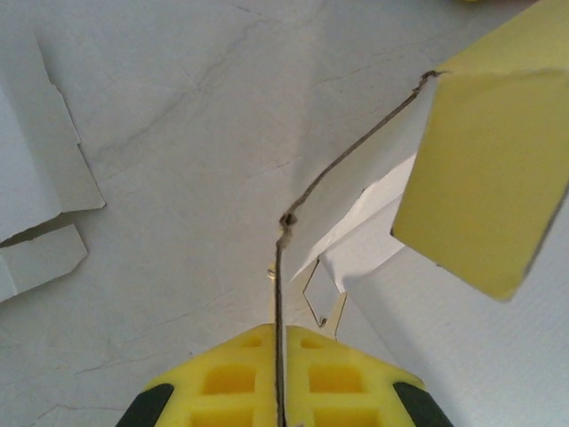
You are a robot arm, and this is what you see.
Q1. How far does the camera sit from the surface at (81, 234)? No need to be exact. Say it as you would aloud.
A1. nineteen centimetres

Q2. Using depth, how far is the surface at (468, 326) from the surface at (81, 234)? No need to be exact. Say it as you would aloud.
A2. twenty-two centimetres

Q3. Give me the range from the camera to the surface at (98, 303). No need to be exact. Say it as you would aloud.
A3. eighteen centimetres

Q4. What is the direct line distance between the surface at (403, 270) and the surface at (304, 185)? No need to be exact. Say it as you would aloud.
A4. eight centimetres

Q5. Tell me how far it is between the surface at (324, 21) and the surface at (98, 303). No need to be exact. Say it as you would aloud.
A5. twenty-three centimetres

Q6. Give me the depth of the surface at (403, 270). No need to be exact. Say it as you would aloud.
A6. twenty centimetres

